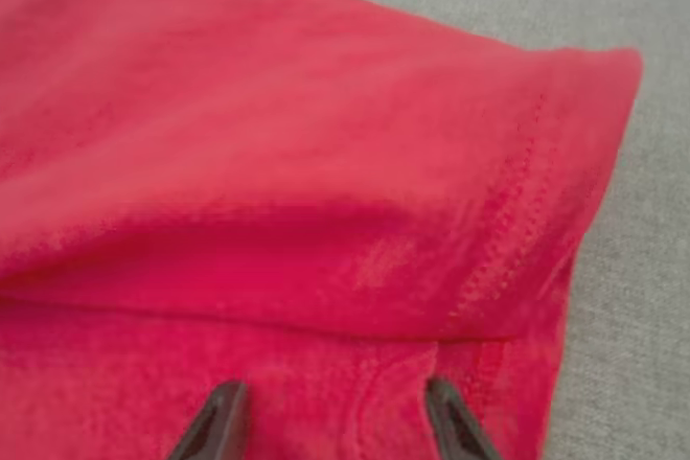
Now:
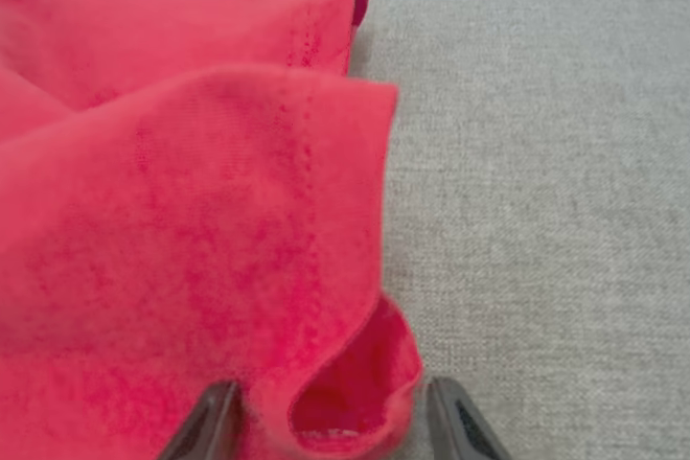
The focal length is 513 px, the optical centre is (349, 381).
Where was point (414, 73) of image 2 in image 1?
[679, 294]
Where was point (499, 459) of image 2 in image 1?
on the gripper
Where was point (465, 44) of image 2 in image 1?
out of view
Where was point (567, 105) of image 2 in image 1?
out of view
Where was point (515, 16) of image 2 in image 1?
out of view
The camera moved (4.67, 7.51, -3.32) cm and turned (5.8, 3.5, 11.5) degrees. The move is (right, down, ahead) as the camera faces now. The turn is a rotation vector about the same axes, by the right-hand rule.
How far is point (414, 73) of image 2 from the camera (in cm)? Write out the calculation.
Same point in image 1: (679, 294)
Lens distortion: small
Without the rotation = (679, 294) rotated by (-5.8, -3.5, -11.5) degrees = (614, 291)
Shift in y = 291 - 73 = 218 px
Pixels from centre = 291 - 381 = -90 px
Depth = (focal length * move down - pixels from centre * move ahead) / shift = (513 * 7.51 - (-90) * (-3.32)) / 218 = (3852.63 - 298.8) / 218 = 3553.83 / 218 = 16.3 cm
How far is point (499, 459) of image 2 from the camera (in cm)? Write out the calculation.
Same point in image 1: it moves with the camera, so can't triangulate
Depth: about 8.6 cm
